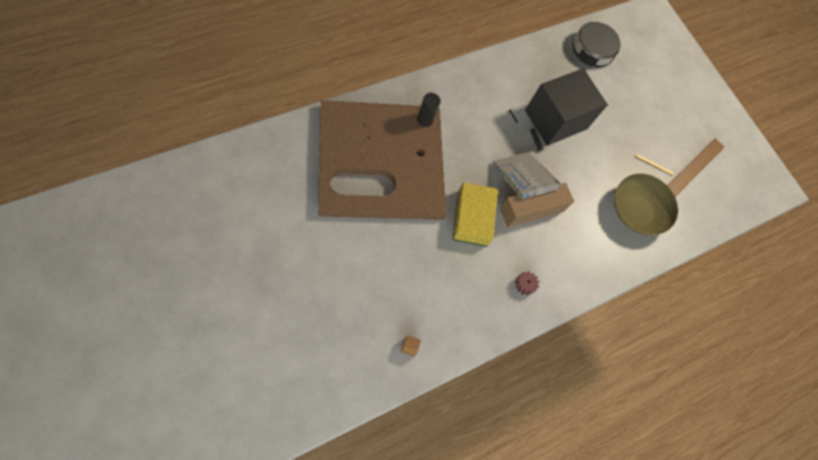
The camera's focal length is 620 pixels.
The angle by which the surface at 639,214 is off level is 0°.
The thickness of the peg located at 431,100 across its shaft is 29 millimetres.
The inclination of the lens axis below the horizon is 67°.
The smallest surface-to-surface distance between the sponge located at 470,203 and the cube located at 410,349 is 176 millimetres.
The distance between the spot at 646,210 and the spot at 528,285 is 275 millimetres.
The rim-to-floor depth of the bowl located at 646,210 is 30 millimetres.
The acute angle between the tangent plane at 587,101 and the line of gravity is 90°.
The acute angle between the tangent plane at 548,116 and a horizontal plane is 90°.
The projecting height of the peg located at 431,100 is 60 millimetres.
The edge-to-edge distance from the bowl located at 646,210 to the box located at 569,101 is 115 millimetres.
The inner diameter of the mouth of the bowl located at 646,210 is 110 millimetres.
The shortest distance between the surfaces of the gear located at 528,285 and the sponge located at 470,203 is 68 millimetres.
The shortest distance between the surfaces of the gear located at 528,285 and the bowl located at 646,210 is 182 millimetres.
